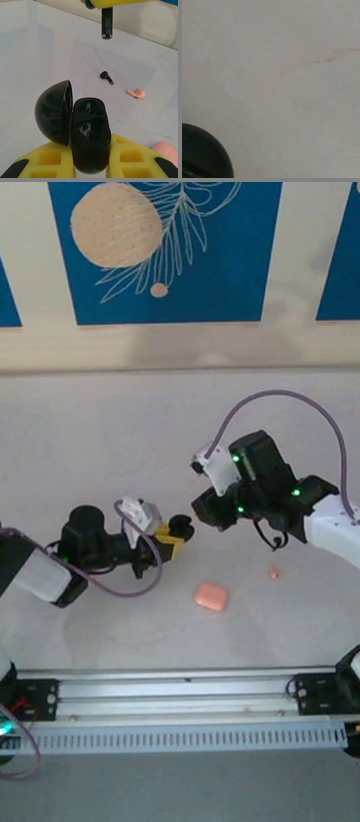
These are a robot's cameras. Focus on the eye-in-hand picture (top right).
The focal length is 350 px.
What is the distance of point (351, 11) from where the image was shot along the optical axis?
271 millimetres

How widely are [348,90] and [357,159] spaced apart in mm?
48

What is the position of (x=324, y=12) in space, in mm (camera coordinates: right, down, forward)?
(41, -59, 273)

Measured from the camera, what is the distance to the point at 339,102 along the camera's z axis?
0.252 m

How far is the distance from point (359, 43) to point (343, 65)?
0.021 metres

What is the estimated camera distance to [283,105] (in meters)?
0.254

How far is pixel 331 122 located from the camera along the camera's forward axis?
249 mm

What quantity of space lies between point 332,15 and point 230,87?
0.097 metres

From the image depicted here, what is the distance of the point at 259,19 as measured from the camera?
27.5 centimetres

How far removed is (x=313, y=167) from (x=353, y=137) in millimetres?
35

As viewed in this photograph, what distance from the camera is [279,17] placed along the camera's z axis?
10.79 inches

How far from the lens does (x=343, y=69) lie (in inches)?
10.19

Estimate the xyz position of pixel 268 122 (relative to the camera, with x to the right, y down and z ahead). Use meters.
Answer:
(-0.002, 0.024, 0.251)

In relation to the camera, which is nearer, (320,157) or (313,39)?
(320,157)

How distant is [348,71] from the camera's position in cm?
25.8

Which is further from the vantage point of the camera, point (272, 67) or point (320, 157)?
point (272, 67)

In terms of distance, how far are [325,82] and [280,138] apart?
0.053 metres

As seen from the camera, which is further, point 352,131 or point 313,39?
point 313,39

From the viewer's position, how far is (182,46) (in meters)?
0.273

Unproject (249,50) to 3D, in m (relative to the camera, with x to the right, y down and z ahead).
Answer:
(-0.017, -0.030, 0.268)

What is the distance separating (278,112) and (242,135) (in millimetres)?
31
